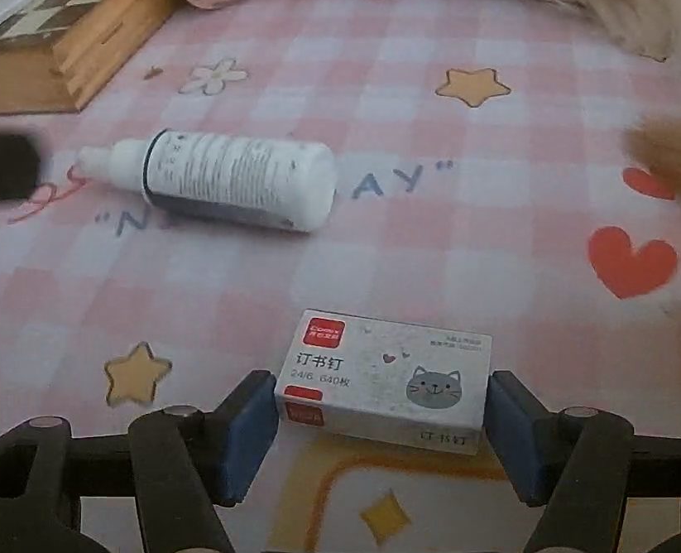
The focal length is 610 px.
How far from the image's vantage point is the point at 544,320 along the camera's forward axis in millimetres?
192

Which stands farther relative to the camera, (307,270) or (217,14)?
(217,14)

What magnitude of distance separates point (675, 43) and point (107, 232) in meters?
0.29

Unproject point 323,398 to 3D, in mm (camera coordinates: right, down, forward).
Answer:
(-4, 26, 133)

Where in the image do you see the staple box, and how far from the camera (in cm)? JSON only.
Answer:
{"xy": [386, 382], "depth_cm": 13.4}

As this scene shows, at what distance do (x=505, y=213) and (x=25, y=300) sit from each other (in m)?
0.20

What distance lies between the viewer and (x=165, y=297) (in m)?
0.22

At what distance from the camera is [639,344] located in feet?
0.59

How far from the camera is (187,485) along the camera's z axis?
0.246ft

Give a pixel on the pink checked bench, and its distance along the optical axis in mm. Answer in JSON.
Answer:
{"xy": [366, 34], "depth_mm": 331}

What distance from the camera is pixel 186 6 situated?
0.40 metres

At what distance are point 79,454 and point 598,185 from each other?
211 millimetres

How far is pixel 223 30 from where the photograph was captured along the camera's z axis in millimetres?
363

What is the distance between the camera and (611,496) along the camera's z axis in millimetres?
68

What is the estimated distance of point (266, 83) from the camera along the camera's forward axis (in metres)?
0.31

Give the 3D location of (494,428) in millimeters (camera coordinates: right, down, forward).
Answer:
(31, 31, 121)

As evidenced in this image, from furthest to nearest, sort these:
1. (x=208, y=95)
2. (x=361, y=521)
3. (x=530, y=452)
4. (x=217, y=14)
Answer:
(x=217, y=14) → (x=208, y=95) → (x=361, y=521) → (x=530, y=452)

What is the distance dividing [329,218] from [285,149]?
3.5 cm

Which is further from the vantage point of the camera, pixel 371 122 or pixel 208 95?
pixel 208 95
